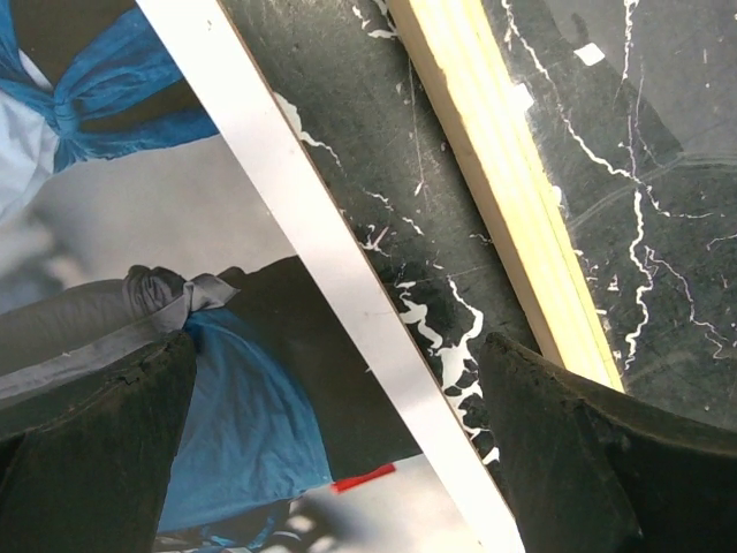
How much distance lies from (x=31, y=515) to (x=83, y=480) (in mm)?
14

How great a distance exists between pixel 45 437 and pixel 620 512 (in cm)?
8.8

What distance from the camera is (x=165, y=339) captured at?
0.436ft

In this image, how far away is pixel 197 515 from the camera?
0.569 ft

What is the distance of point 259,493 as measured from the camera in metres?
0.174

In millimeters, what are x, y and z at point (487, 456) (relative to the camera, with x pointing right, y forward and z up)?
(45, 190, -69)

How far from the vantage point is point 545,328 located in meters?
0.155

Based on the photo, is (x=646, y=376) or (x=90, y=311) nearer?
(x=90, y=311)

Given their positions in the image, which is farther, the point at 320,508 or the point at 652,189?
the point at 320,508

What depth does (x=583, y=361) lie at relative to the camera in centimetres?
15.5

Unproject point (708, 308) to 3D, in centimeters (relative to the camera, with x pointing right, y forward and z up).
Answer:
(12.2, 18.4, -1.1)

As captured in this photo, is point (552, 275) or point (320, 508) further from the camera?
point (320, 508)

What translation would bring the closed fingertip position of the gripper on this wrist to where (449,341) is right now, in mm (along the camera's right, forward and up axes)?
(37, 20, -3)

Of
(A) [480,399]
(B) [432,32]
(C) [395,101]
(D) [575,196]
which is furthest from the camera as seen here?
(A) [480,399]

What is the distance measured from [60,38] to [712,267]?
20.9 cm

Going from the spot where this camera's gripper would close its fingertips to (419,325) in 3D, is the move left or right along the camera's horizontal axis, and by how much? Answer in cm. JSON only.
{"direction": "right", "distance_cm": 2.7}

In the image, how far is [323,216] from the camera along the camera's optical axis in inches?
5.49

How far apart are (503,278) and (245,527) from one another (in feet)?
0.422

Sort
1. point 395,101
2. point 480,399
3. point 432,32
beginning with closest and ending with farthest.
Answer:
point 432,32, point 395,101, point 480,399

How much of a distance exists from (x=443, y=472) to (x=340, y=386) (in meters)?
0.057

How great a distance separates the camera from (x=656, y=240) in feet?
0.552

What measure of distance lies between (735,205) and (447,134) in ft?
0.346

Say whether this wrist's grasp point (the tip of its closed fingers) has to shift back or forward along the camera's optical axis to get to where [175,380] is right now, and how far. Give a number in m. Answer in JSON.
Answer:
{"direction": "back", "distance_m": 0.020}

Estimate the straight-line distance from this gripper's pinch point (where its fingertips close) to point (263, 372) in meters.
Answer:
0.027

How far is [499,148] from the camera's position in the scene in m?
0.124

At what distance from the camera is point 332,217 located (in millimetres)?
140

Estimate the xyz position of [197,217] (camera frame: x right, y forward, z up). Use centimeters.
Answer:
(-4.7, 13.4, 1.6)
